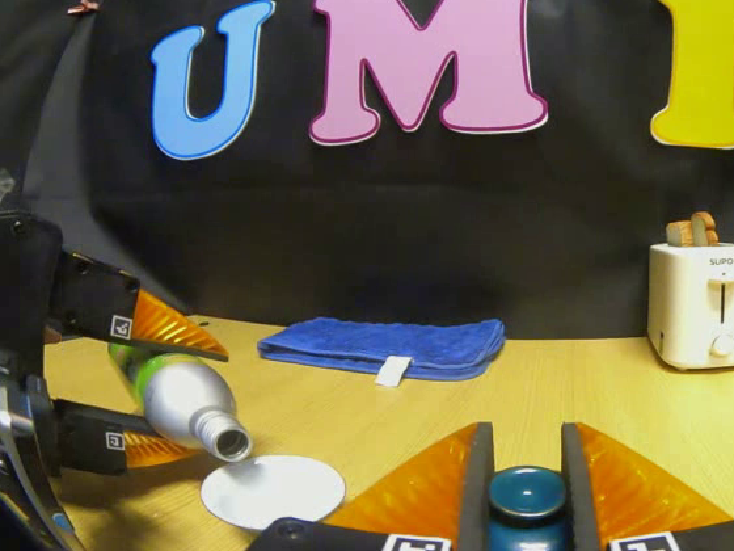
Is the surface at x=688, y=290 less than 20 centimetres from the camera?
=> no
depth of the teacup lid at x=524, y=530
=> 8.5 centimetres
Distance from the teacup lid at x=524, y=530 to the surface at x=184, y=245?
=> 93.5 centimetres
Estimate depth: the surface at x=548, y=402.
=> 40.5 centimetres
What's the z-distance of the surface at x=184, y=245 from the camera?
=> 89.0 centimetres
